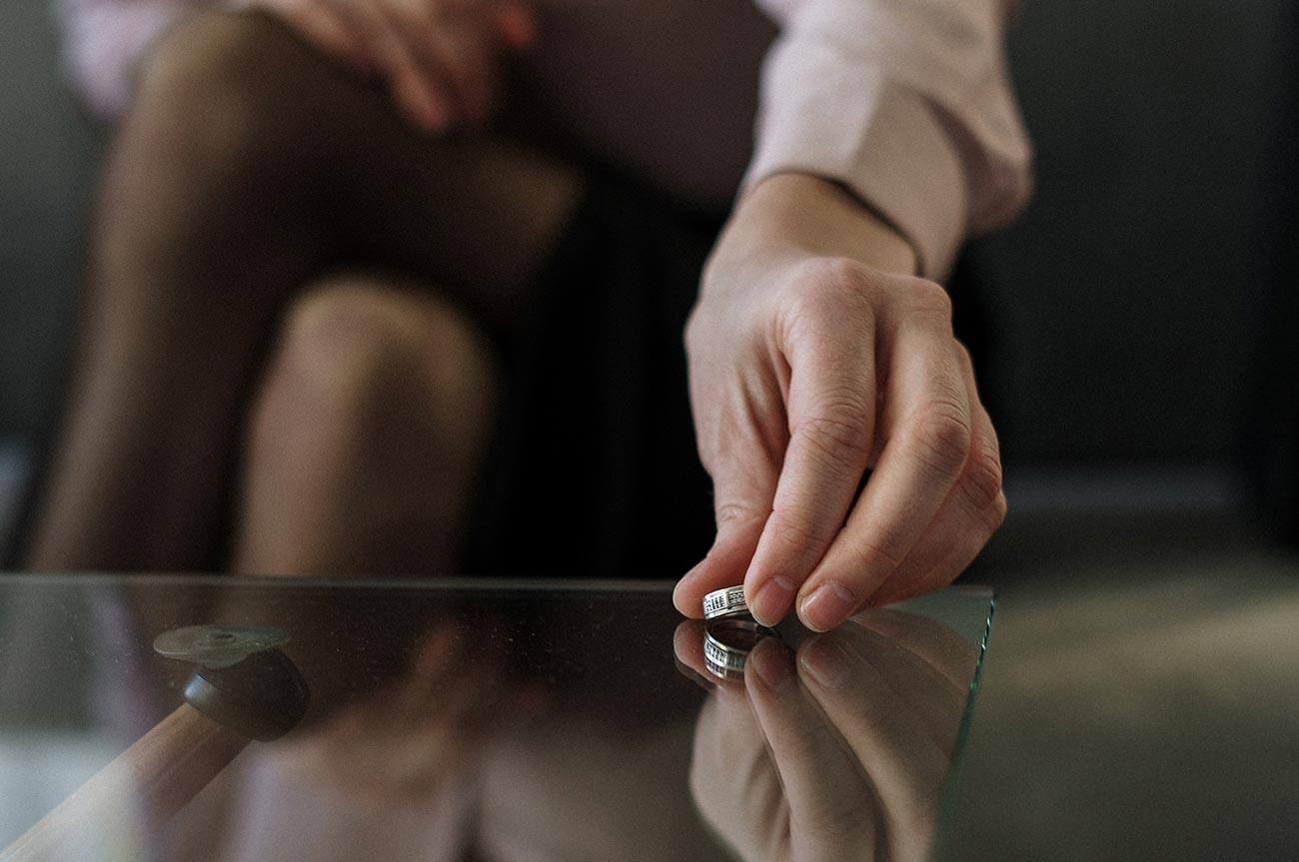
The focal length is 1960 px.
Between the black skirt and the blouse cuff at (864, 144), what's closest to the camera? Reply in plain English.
That's the blouse cuff.
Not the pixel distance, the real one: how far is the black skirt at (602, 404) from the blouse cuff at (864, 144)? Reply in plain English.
Just about 21.6 centimeters.
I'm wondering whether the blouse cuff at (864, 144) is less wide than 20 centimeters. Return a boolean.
true
